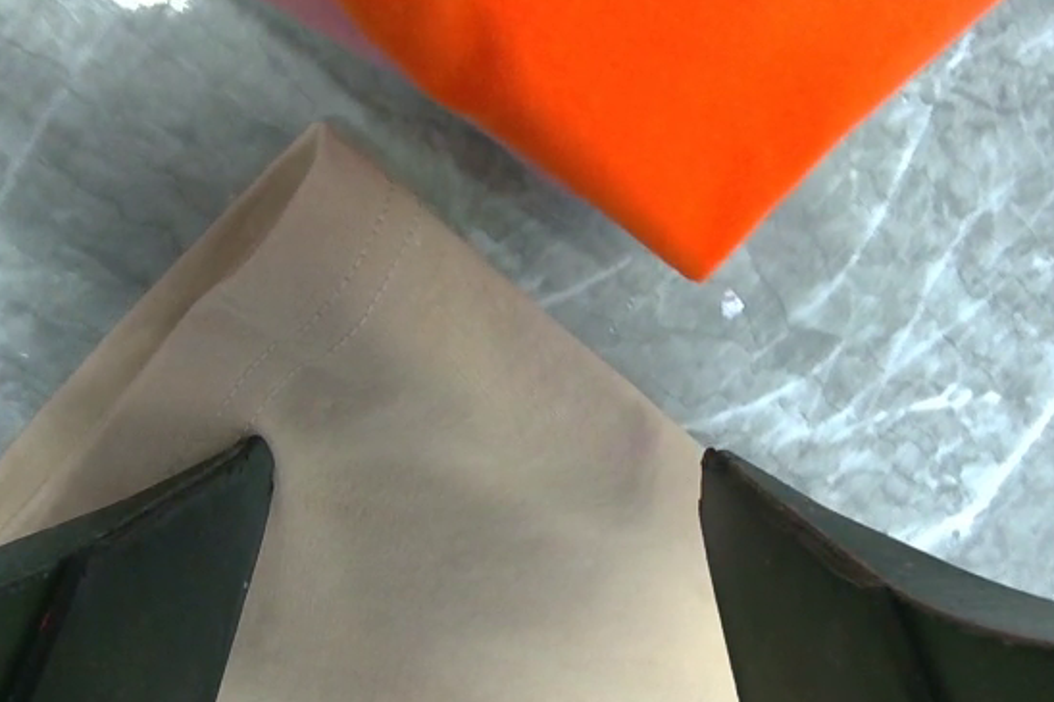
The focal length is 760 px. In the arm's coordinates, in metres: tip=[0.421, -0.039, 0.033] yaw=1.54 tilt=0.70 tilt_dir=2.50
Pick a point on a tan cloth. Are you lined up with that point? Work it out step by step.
Tan cloth: pixel (481, 637)
Going straight down, the gripper lands at: (446, 426)
Gap right in the picture ≈ 0.011 m
Gap up in the picture ≈ -0.063 m
Picture right, in the arm's axes = (cos(yaw), sin(yaw)) = (cos(1.54), sin(1.54)) = (0.031, 1.000)
Picture up, in the arm's axes = (-sin(yaw), cos(yaw)) = (-1.000, 0.031)
Move = gap right × picture right + gap up × picture up = 0.011 × (0.031, 1.000) + (-0.063) × (-1.000, 0.031) = (0.063, 0.009) m
New position = tip + move = (0.421, -0.039) + (0.063, 0.009) = (0.484, -0.030) m
Length of the move = √(0.063² + 0.009²) = 0.064 m
Lined up (within 0.02 m)? 0.064 ≥ 0.02, so no
